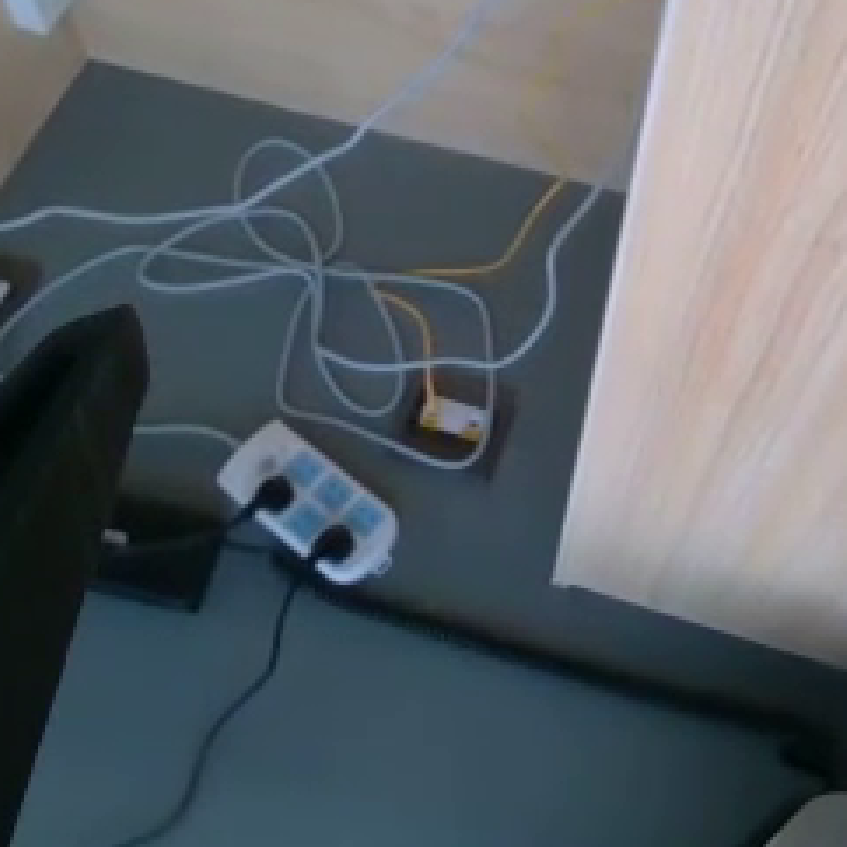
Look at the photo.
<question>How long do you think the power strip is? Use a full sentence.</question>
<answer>Lengthwise, the power strip comes in at around 17.0 cm.</answer>
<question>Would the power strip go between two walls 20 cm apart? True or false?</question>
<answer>true</answer>
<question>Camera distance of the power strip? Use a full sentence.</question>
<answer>The distance from the camera to the power strip is 101.8 cm.</answer>
